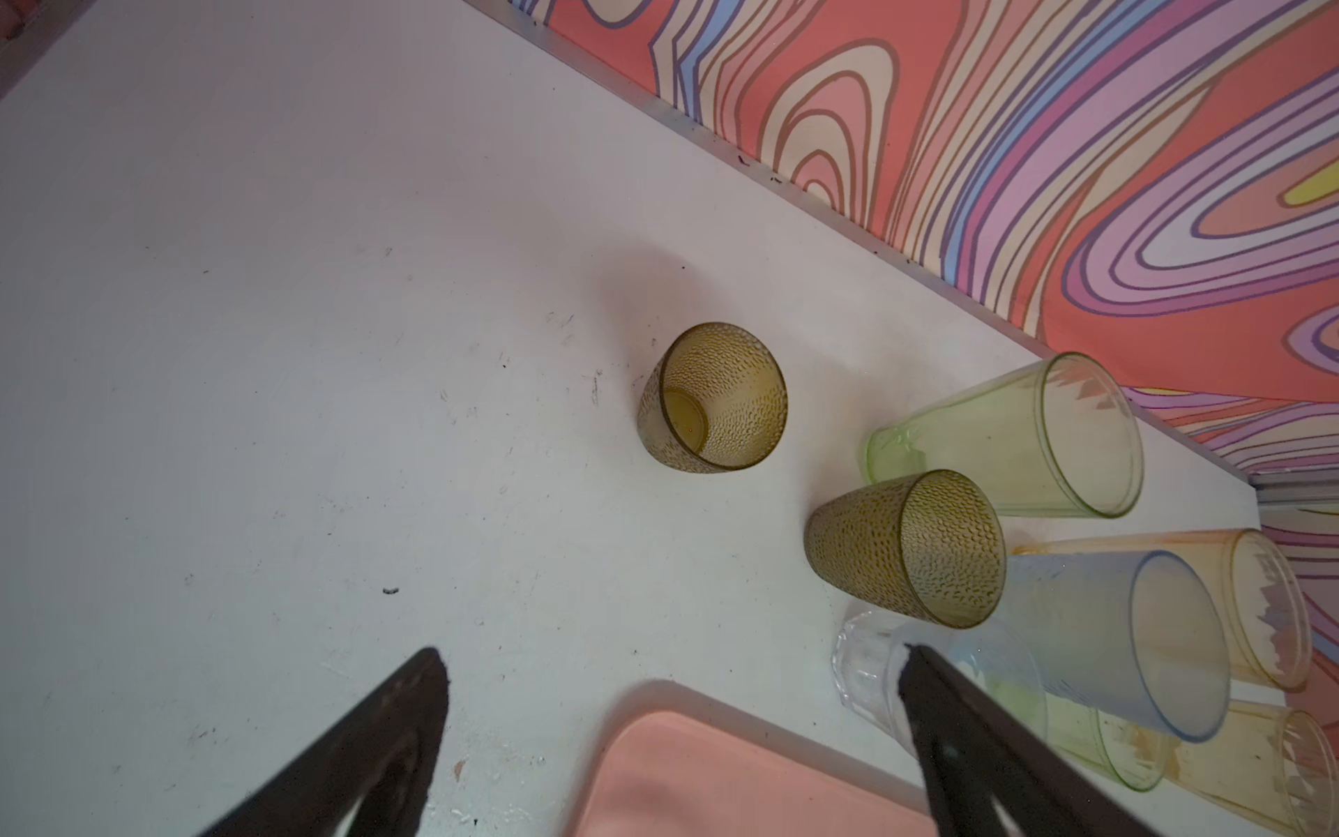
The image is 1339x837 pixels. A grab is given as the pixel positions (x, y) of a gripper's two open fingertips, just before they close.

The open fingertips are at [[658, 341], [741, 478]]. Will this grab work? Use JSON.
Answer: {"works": true}

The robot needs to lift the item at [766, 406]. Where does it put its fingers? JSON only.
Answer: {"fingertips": [[662, 335], [739, 484]]}

